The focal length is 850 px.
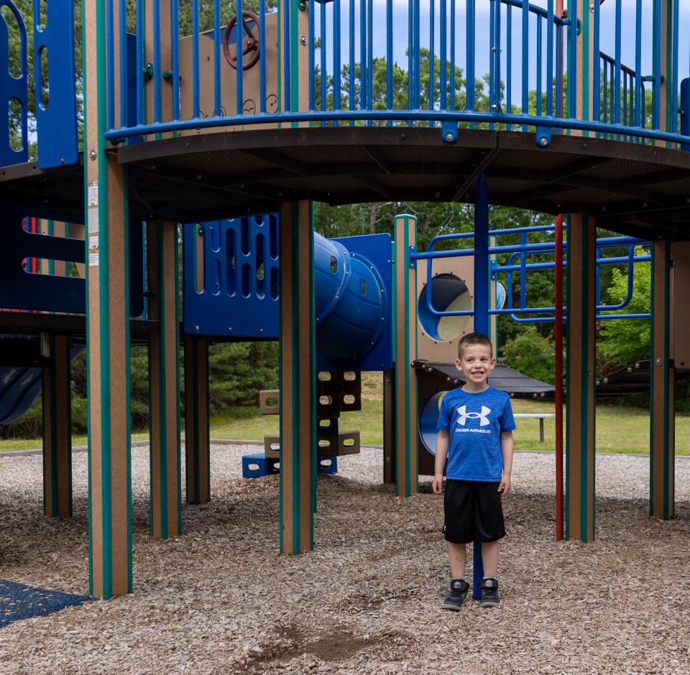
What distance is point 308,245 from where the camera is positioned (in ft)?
19.4

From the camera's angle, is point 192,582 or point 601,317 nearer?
point 192,582

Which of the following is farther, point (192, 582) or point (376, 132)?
point (192, 582)

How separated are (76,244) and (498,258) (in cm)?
2731

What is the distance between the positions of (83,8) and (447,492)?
348 centimetres

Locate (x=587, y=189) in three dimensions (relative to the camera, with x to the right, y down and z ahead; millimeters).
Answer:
(1586, -966, 5547)

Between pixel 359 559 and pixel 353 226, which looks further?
pixel 353 226

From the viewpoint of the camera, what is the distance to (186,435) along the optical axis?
884 centimetres

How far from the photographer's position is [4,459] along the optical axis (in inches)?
533

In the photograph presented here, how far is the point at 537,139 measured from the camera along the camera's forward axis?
4293 mm

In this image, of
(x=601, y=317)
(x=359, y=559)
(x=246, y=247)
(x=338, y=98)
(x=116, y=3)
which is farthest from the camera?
(x=601, y=317)

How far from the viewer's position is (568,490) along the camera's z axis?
20.8ft

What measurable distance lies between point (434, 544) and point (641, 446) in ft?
37.3

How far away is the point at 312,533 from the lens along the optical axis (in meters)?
6.07

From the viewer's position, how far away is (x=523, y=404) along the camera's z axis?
30.3m

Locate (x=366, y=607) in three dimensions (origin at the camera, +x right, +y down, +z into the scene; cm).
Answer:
(12, 146, 459)

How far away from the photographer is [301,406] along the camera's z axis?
5914 millimetres

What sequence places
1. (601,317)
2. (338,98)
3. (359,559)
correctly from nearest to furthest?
(338,98) → (359,559) → (601,317)

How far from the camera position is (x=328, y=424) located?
33.5ft

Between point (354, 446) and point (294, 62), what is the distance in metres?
6.53

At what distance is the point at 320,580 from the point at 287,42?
3.13 meters

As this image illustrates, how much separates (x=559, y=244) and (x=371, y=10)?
2.45 m

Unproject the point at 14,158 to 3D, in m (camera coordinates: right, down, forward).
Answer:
(-2.17, -1.18, 5.56)
